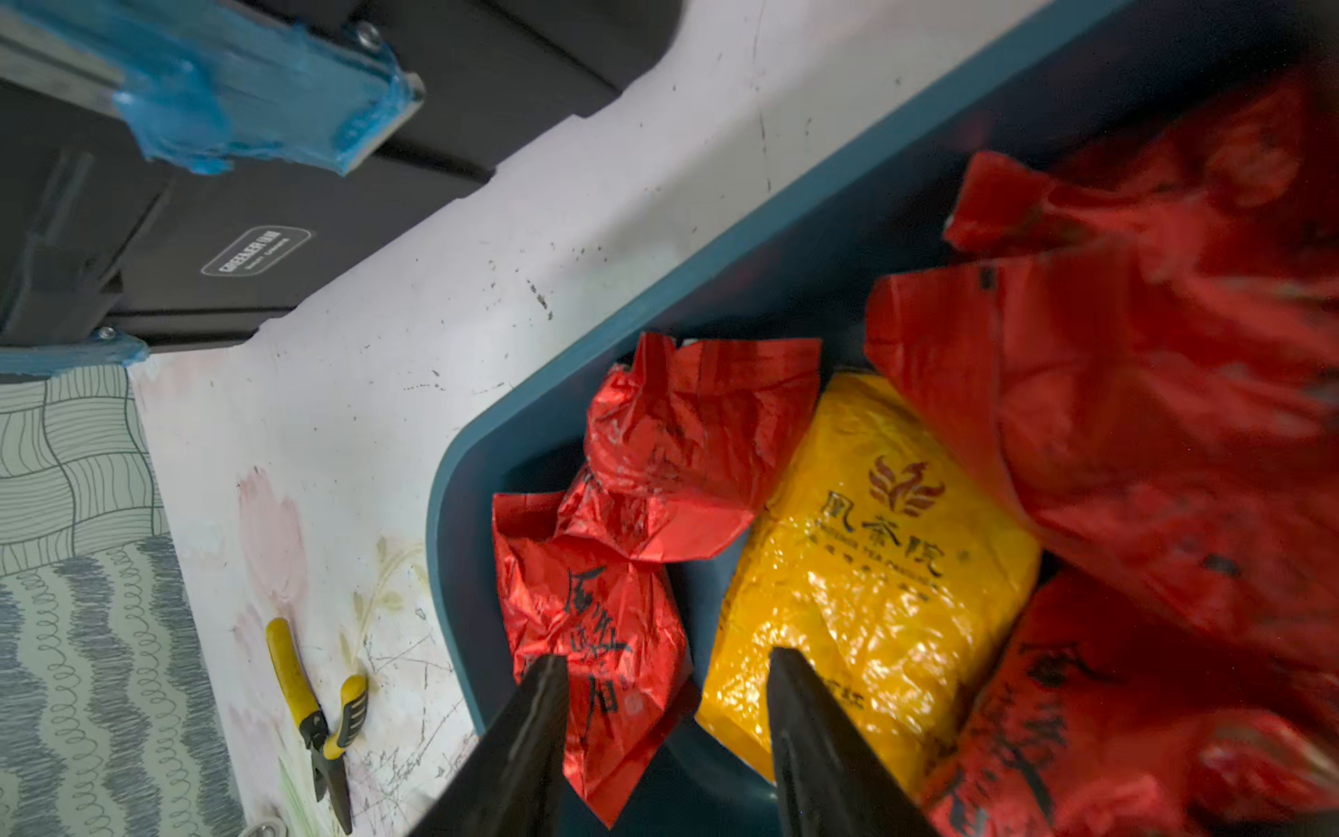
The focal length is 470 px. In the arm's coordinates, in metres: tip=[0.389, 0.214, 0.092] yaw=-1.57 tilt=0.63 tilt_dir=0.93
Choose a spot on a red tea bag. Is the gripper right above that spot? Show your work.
Red tea bag: pixel (588, 605)
Spot straight below the gripper: (742, 588)
Error right in the picture ~ -0.048 m
Error up in the picture ~ -0.014 m
Picture right, in the arm's axes = (cos(yaw), sin(yaw)) = (cos(-1.57), sin(-1.57)) = (0.001, -1.000)
Picture up, in the arm's axes = (-sin(yaw), cos(yaw)) = (1.000, 0.001)
Move = error right * picture right + error up * picture up = -0.048 * (0.001, -1.000) + (-0.014) * (1.000, 0.001) = (-0.014, 0.048) m
New position = tip + move = (0.389, 0.214) + (-0.014, 0.048) = (0.375, 0.262) m
Distance to move = sqrt((-0.014)**2 + 0.048**2) = 0.050 m
Lined up (within 0.02 m)? 0.050 >= 0.02, so no
